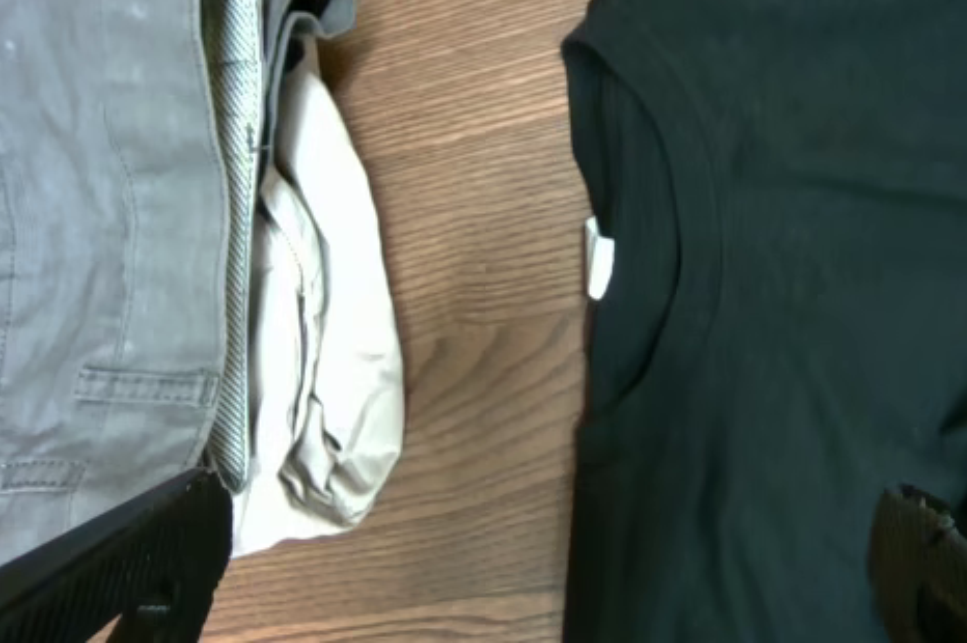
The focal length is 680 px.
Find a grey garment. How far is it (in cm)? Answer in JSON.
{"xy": [75, 69], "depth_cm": 21.8}
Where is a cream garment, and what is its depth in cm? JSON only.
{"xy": [324, 345], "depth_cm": 29.2}
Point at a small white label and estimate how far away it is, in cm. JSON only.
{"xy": [600, 247], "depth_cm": 30.0}
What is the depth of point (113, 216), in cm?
23.5
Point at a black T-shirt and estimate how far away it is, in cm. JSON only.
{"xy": [895, 75], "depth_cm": 29.3}
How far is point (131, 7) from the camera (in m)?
0.21
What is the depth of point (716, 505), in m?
0.30
